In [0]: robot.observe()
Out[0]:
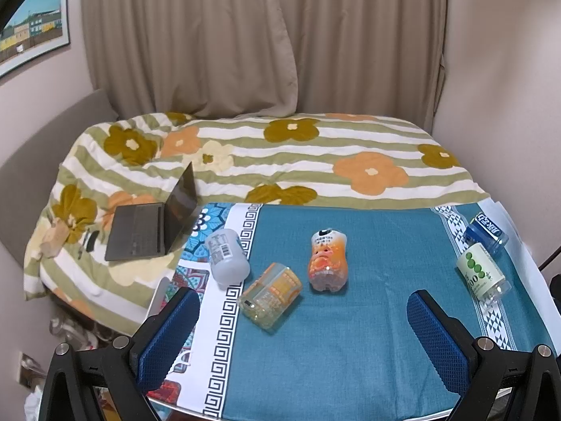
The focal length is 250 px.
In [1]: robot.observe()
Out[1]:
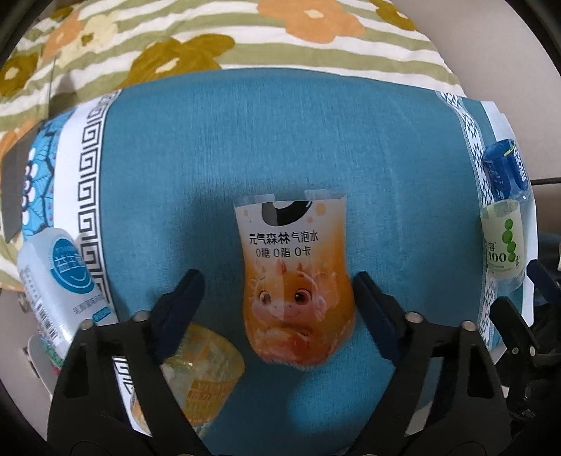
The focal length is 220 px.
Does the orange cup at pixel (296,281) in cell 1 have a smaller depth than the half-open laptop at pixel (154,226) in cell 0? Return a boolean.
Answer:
true
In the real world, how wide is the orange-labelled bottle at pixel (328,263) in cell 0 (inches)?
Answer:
2.1
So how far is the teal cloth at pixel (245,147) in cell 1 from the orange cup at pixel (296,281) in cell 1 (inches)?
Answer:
3.9
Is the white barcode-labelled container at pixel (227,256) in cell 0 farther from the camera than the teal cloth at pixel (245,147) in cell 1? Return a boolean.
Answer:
true
